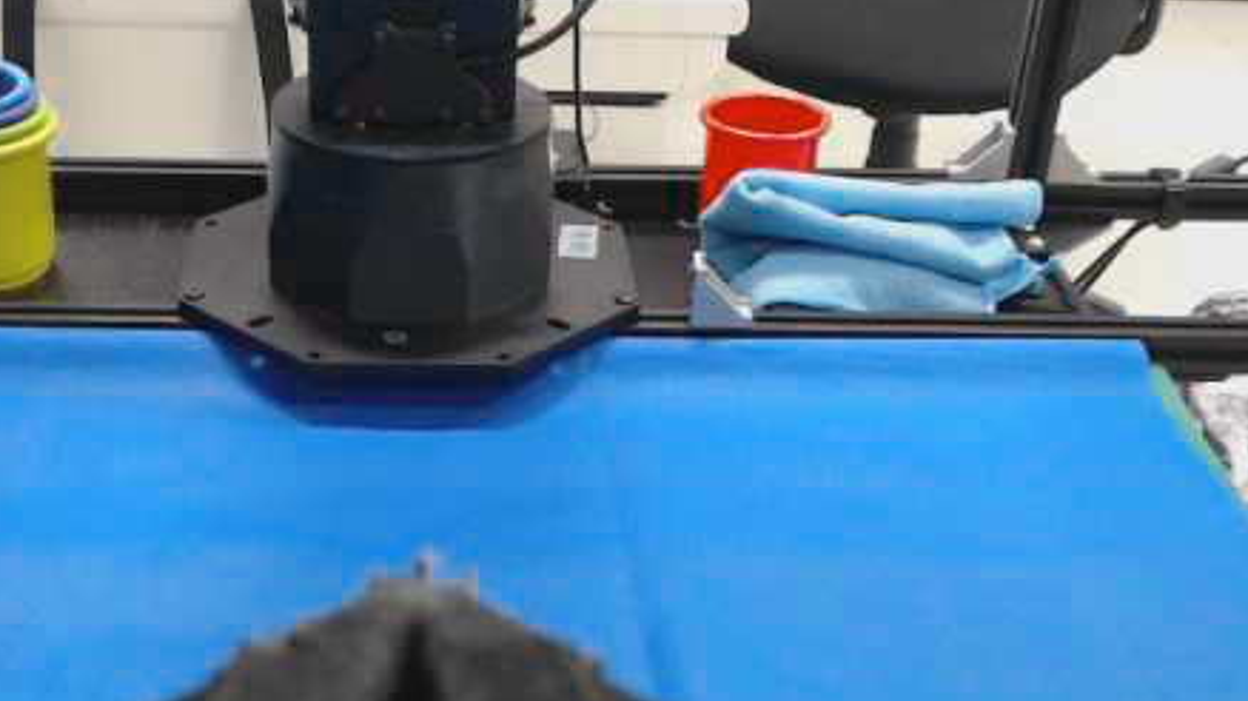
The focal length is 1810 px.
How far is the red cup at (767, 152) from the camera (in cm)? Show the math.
True span: about 6.0 cm
Edge pixels: (705, 152), (819, 152)
Span in pixels = 819 - 705 = 114 px
Distance = focal length * true span / span in pixels = 1810 * 6.0 / 114 = 95.3 cm
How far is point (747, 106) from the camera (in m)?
1.002
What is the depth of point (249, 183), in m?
1.005
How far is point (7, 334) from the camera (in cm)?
84.8
